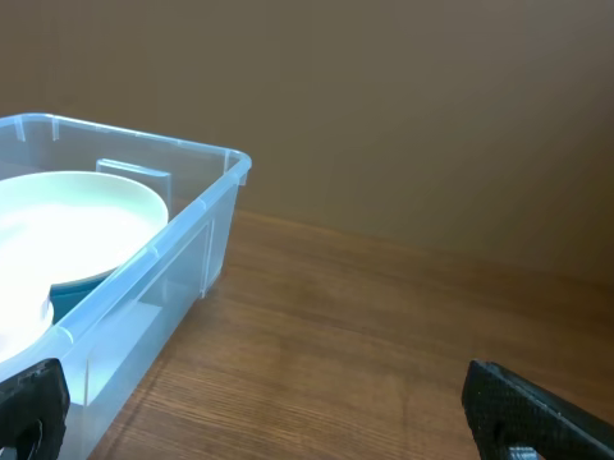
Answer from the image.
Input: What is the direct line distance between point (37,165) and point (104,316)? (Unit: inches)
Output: 14.7 in
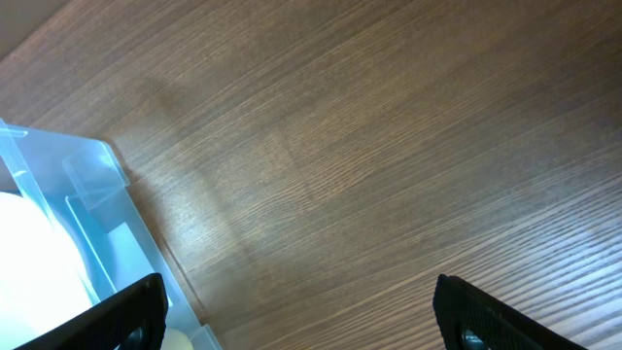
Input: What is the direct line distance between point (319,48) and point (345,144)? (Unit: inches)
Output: 4.3 in
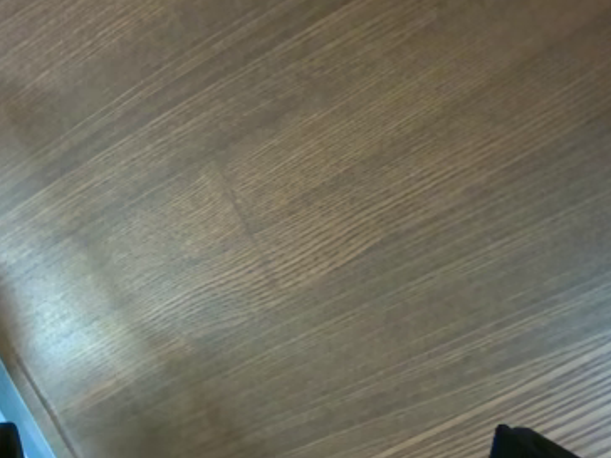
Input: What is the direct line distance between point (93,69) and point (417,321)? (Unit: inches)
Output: 10.7 in
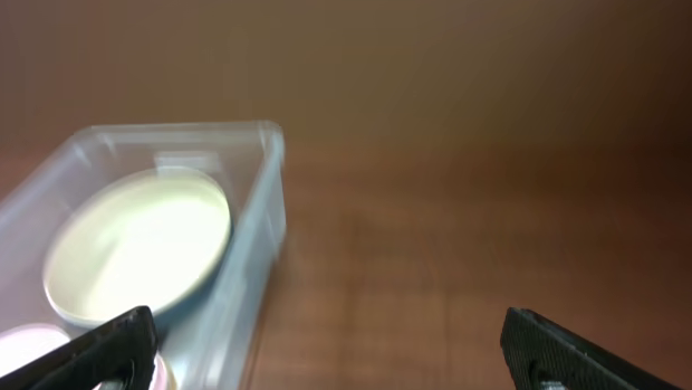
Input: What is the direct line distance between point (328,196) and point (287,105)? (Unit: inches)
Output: 6.6 in
